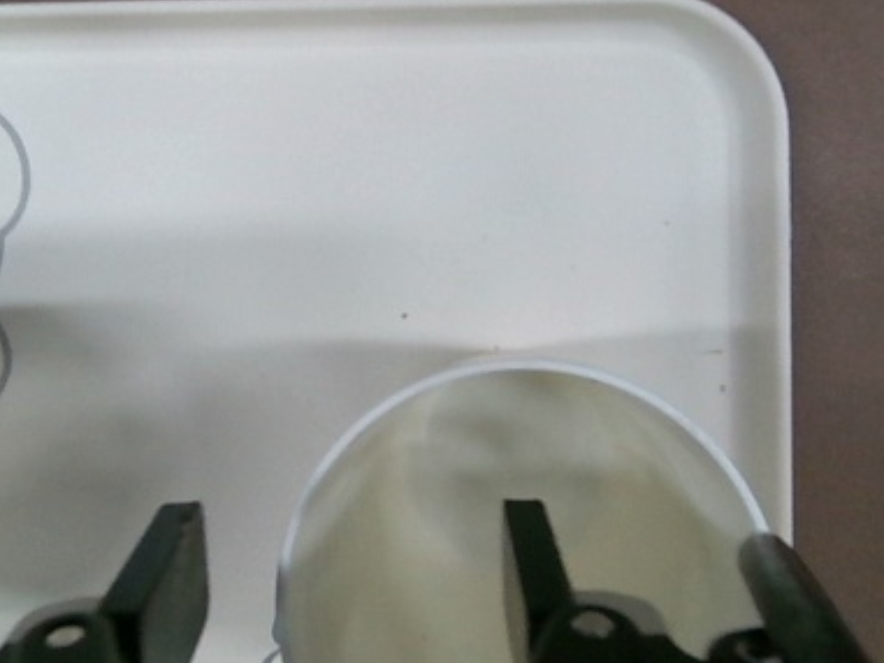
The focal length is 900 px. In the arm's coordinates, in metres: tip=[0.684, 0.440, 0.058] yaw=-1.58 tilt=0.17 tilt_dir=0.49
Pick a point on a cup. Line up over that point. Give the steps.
Cup: at (395, 650)
Where the gripper would land: (365, 504)
Error right in the picture ≈ 0.007 m
Error up in the picture ≈ -0.025 m
Picture right, in the arm's axes = (cos(yaw), sin(yaw)) = (cos(-1.58), sin(-1.58)) = (-0.009, -1.000)
Picture up, in the arm's axes = (-sin(yaw), cos(yaw)) = (1.000, -0.009)
Move = error right * picture right + error up * picture up = 0.007 * (-0.009, -1.000) + (-0.025) * (1.000, -0.009) = (-0.025, -0.007) m
New position = tip + move = (0.684, 0.440) + (-0.025, -0.007) = (0.659, 0.433) m
Distance to move = sqrt((-0.025)^2 + (-0.007)^2) = 0.026 m
Lined up before moving (within 0.02 m)? 0.026 >= 0.02, so no
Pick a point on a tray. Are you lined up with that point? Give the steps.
Tray: at (168, 232)
Where the gripper would land: (365, 504)
Error right in the picture ≈ -0.054 m
Error up in the picture ≈ 0.058 m
Picture right, in the arm's axes = (cos(yaw), sin(yaw)) = (cos(-1.58), sin(-1.58)) = (-0.009, -1.000)
Picture up, in the arm's axes = (-sin(yaw), cos(yaw)) = (1.000, -0.009)
Move = error right * picture right + error up * picture up = -0.054 * (-0.009, -1.000) + 0.058 * (1.000, -0.009) = (0.058, 0.053) m
New position = tip + move = (0.684, 0.440) + (0.058, 0.053) = (0.742, 0.493) m
Distance to move = sqrt(0.058^2 + 0.053^2) = 0.079 m
Lined up (within 0.02 m)? 0.079 >= 0.02, so no
